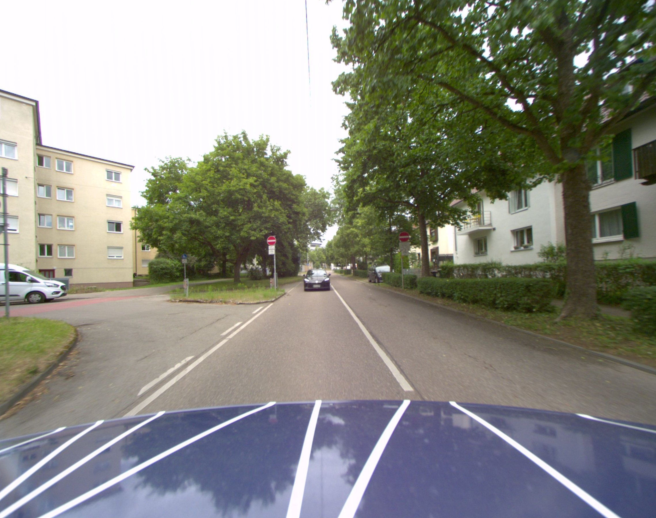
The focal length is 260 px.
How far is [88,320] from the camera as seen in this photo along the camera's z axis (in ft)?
30.9

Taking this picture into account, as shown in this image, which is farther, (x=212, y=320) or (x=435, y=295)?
(x=435, y=295)

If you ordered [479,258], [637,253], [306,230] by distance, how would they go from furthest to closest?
1. [306,230]
2. [479,258]
3. [637,253]

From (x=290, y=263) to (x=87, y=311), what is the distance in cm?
2594

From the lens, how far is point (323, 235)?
152 feet

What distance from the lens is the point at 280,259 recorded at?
3274 centimetres

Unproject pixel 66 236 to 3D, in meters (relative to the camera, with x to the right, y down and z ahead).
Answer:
(-26.40, -2.21, 25.53)

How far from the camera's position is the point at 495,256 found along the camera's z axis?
18298 millimetres

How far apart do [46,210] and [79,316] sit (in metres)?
23.6

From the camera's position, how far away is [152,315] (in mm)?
10074

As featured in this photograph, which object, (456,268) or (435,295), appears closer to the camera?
(435,295)

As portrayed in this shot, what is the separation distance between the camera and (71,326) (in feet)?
27.6

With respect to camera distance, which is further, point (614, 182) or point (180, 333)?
point (614, 182)

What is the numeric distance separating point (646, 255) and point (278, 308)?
1403 centimetres

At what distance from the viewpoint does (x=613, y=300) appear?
27.4 feet

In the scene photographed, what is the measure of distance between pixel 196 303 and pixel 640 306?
14476 millimetres

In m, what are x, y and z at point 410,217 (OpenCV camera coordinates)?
(5.77, -2.88, 18.86)

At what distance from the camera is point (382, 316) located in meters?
8.49

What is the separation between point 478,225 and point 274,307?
17.2m

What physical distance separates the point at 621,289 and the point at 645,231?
3.87m

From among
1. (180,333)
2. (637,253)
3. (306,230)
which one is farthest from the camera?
(306,230)

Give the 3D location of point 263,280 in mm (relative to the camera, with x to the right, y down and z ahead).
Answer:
(-7526, 2528, 29974)

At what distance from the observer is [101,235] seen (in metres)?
27.6
